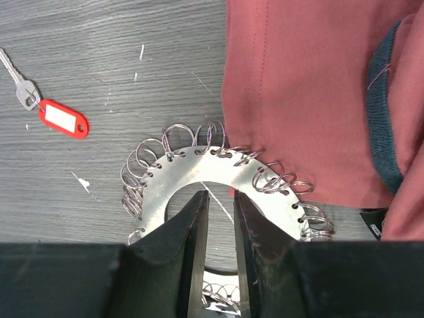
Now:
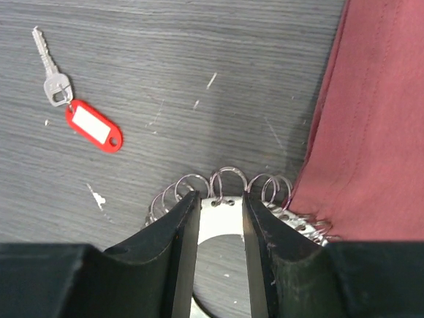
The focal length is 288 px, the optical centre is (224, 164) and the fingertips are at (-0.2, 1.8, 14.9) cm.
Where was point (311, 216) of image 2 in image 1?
[249, 149]
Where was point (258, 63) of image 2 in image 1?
[173, 26]
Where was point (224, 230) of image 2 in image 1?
[185, 181]
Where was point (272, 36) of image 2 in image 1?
out of view
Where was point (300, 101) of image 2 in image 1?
[215, 49]
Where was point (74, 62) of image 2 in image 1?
[34, 68]
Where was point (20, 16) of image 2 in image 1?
out of view
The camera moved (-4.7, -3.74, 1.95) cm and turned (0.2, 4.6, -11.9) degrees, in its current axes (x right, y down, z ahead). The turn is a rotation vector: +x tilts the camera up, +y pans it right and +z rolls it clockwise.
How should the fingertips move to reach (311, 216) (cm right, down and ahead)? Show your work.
Same point in image 1: (249, 149)
Lens distortion: small
With the camera's turn undone = (249, 149) rotated by (-0.2, -4.6, 11.9) degrees = (228, 153)
Parallax in x = 228 - 311 = -83 px
Pixels from centre = 228 - 224 = 4 px
Depth = (focal length × move right - pixels from centre × move ahead) / parallax = (288 × (-4.7) - 4 × 1.95) / (-83) = (-1353.6 - 7.8) / (-83) = -1361.4 / (-83) = 16.4 cm
Right of the camera = (x - centre x) × depth / focal length = (311 - 224) × 16.4 / 288 = 5.0 cm
Down from the camera = (y - centre y) × depth / focal length = (216 - 164) × 16.4 / 288 = 3.0 cm
From the fingertips = (right, down, depth) - fingertips = (5.0, 3.0, 16.4) - (-0.2, 1.8, 14.9) = (5.2, 1.2, 1.5) cm
Between the fingers? no
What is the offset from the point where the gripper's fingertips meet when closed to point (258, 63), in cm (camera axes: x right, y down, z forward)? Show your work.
Same point in image 1: (173, 26)
Lens distortion: small
With the camera's turn undone = (173, 26) rotated by (-0.2, -4.6, 11.9) degrees = (179, 15)
Parallax in x = 179 - 258 = -79 px
Pixels from centre = 179 - 224 = -45 px
Depth = (focal length × move right - pixels from centre × move ahead) / parallax = (288 × (-4.7) - (-45) × 1.95) / (-79) = (-1353.6 - (-87.75)) / (-79) = -1265.85 / (-79) = 16.0 cm
Right of the camera = (x - centre x) × depth / focal length = (258 - 224) × 16.0 / 288 = 1.9 cm
Down from the camera = (y - centre y) × depth / focal length = (63 - 164) × 16.0 / 288 = -5.6 cm
From the fingertips = (right, down, depth) - fingertips = (1.9, -5.6, 16.0) - (-0.2, 1.8, 14.9) = (2.1, -7.4, 1.1) cm
Between the fingers? no
